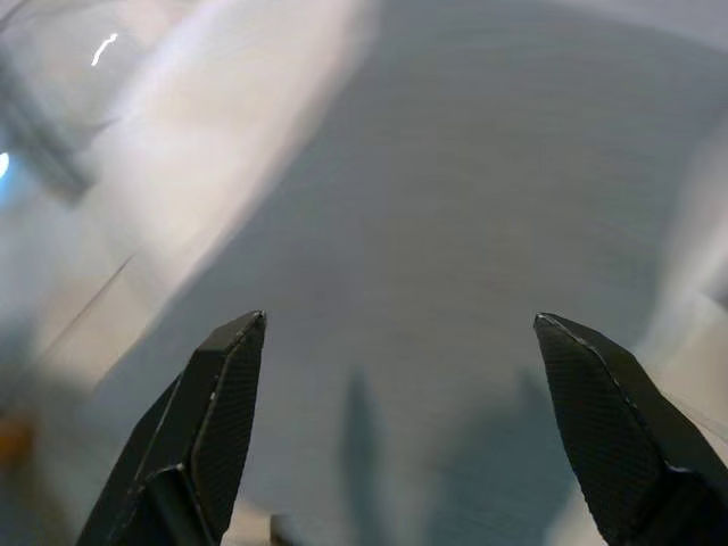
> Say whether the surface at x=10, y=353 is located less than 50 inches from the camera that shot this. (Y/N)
Y.
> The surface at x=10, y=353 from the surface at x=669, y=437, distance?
38.8 inches.
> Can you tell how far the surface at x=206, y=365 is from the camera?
3.2 inches.
